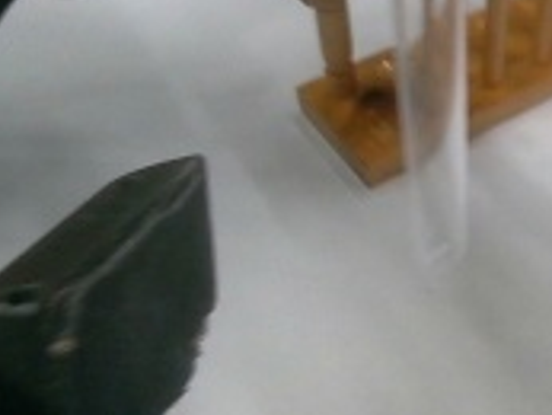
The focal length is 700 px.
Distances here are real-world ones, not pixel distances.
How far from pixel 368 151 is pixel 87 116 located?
15.6cm

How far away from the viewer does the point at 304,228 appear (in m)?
0.294

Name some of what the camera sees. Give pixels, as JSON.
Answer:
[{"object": "tube", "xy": [435, 94]}, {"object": "wooden rack", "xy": [524, 27]}]

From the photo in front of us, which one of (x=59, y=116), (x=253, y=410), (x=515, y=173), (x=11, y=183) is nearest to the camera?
(x=253, y=410)

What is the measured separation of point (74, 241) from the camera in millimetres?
79

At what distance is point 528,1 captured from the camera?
35.2cm

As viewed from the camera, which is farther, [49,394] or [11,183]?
[11,183]

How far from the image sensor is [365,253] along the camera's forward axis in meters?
0.278

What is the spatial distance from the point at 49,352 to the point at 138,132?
0.299 meters

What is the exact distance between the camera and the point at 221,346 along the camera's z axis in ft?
0.865

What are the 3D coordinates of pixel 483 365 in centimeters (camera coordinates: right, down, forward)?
(7.1, 5.5, 23.3)

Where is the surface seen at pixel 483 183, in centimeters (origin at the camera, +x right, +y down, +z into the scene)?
(8.9, -1.0, 29.0)

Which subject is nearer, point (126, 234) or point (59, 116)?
point (126, 234)

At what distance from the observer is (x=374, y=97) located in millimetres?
319

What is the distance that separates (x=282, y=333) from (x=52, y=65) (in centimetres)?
23.5

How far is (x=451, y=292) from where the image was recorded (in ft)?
0.840

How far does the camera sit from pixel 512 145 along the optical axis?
0.992ft

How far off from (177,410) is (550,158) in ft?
0.593
